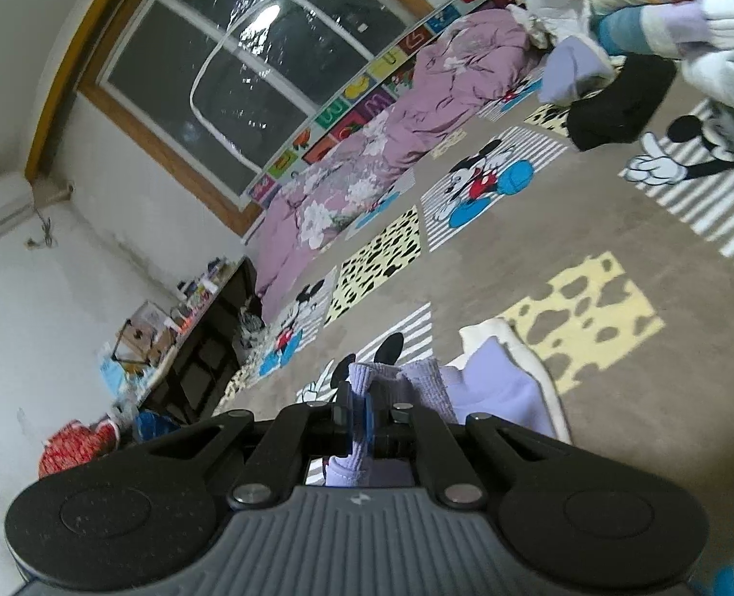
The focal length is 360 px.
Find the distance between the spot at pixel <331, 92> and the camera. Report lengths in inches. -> 57 in
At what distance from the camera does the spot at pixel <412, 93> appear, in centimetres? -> 130 cm
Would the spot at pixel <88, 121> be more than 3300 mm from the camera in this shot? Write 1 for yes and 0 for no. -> 0
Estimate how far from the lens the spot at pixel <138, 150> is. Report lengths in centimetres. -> 162 cm
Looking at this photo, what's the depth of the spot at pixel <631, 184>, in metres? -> 0.31 m
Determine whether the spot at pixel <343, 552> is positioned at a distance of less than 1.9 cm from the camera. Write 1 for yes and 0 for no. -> 0
